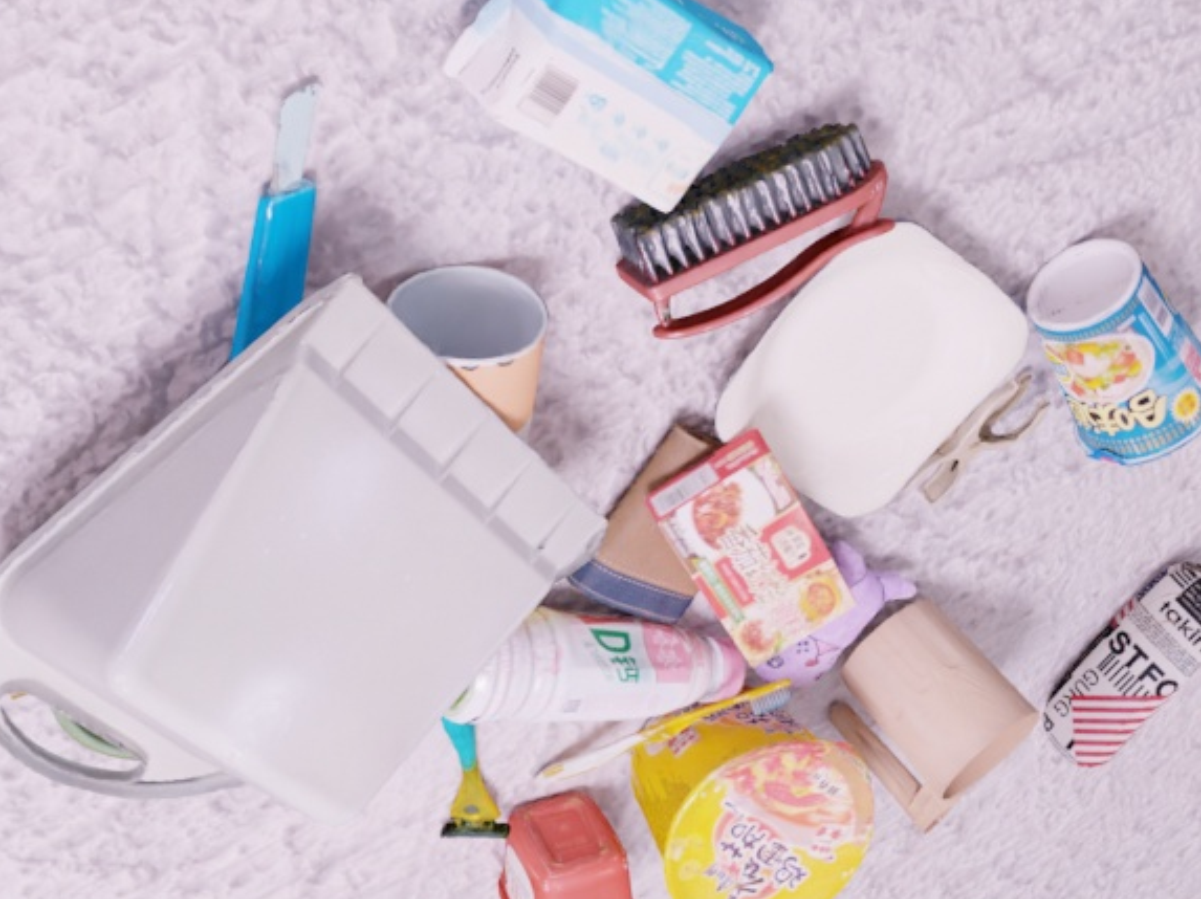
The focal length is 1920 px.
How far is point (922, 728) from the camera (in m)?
1.198
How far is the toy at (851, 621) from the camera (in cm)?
120.2
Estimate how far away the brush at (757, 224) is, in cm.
97.8
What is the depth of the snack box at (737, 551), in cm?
110.1
